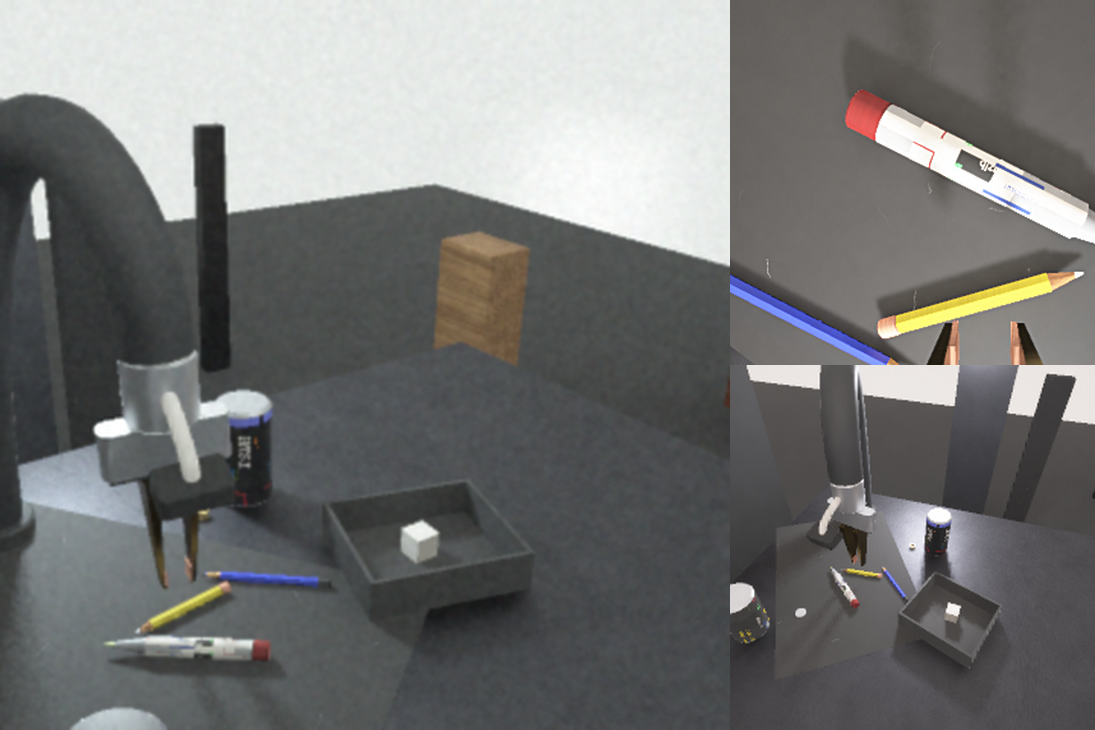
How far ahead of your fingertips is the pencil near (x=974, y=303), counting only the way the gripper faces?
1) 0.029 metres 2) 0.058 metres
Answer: 1
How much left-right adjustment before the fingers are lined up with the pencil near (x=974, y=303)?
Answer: left: 0.005 metres
